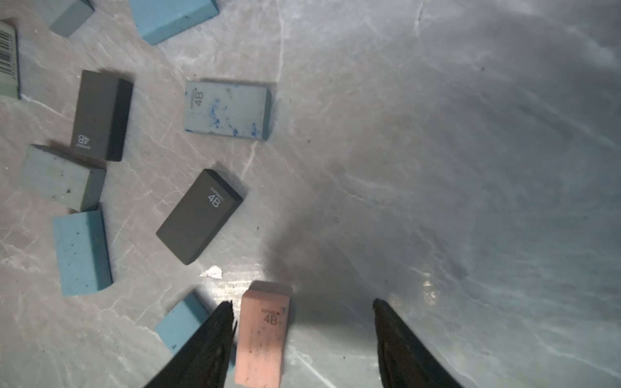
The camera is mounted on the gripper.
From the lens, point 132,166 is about 0.131 metres away.
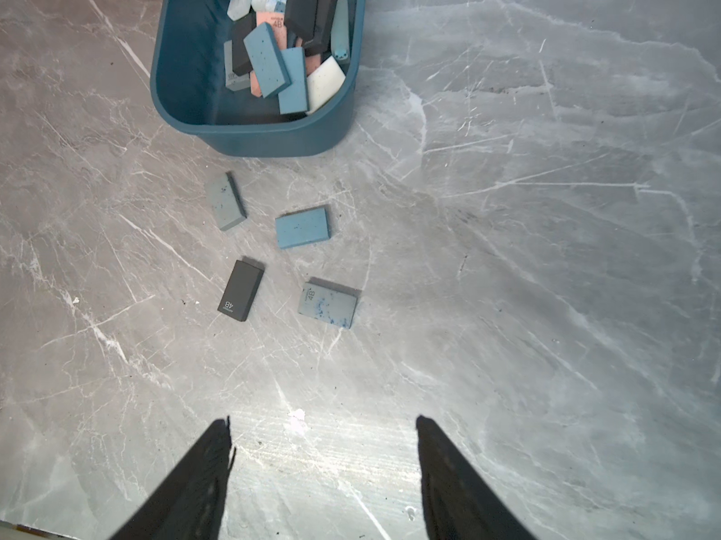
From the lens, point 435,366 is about 0.239 metres away.
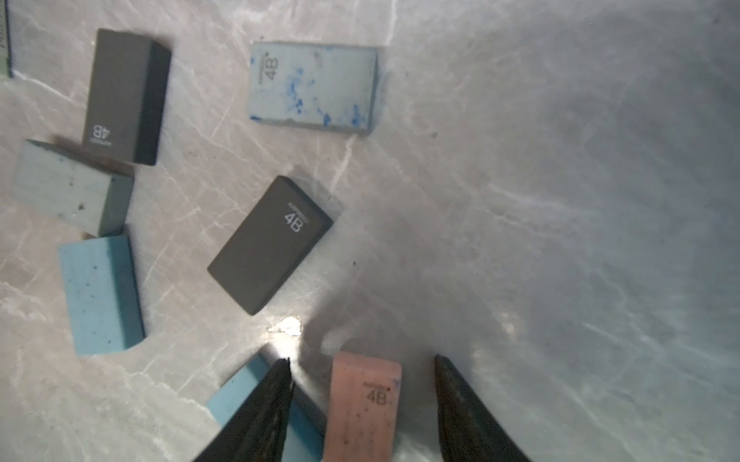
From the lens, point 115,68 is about 0.099 metres away.
